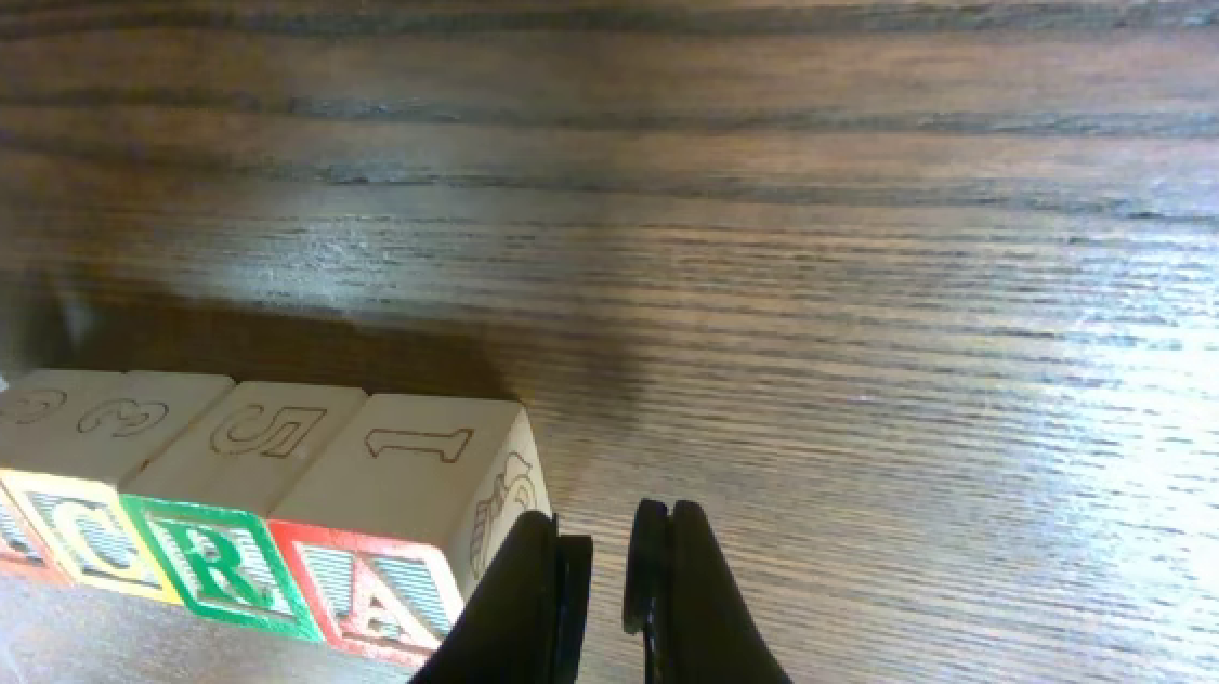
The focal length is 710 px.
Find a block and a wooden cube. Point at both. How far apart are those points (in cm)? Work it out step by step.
Block: at (403, 507), depth ≈ 9.9 cm
Wooden cube: at (100, 442), depth ≈ 12.2 cm
Difference across the image ≈ 5.9 cm
Depth difference = 12.2 − 9.9 = 2.3 cm
Distance = √(difference across the image² + depth difference²) = √(5.9² + 2.3²) = 6.3 cm
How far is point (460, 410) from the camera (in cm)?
11.6
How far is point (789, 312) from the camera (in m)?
0.092
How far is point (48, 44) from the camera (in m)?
0.109
